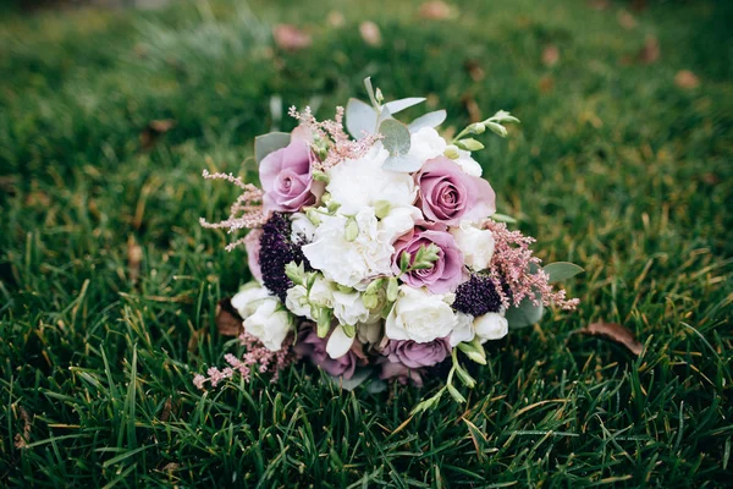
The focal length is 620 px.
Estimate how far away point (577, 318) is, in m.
0.531
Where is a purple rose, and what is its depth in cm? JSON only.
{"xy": [453, 193], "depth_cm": 41.8}
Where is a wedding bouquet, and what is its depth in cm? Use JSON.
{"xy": [378, 251], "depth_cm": 39.7}
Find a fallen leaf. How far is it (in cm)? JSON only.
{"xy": [613, 335], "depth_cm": 50.4}
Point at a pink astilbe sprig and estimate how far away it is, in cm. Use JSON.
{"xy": [251, 362], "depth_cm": 46.2}
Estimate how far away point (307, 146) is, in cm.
44.3
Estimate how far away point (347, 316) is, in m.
0.409
